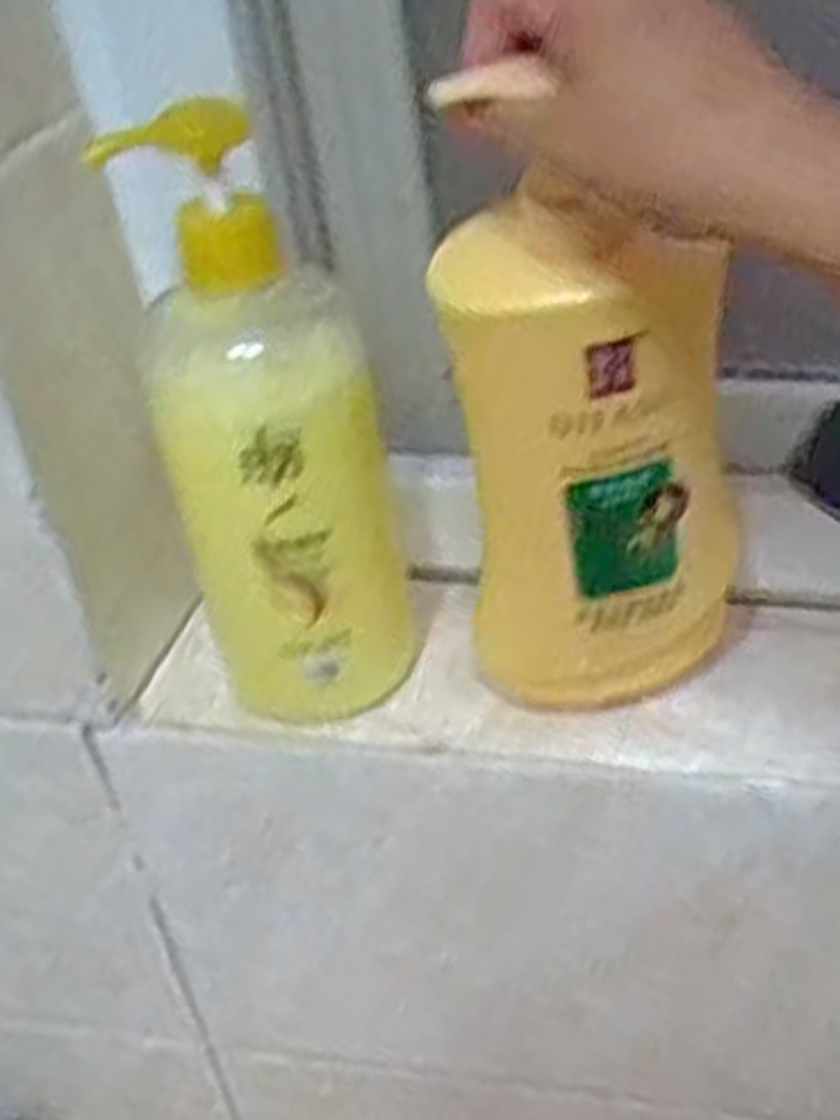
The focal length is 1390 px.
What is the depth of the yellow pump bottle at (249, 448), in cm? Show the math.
Opposite edges: (186, 97), (344, 721)
Actual size ≈ 24.9 cm
Size in pixels = sqrt((344 - 186)^2 + (721 - 97)^2) = 644 px
Depth = focal length * actual size / size in pixels = 1390 * 24.9 / 644 = 53.7 cm
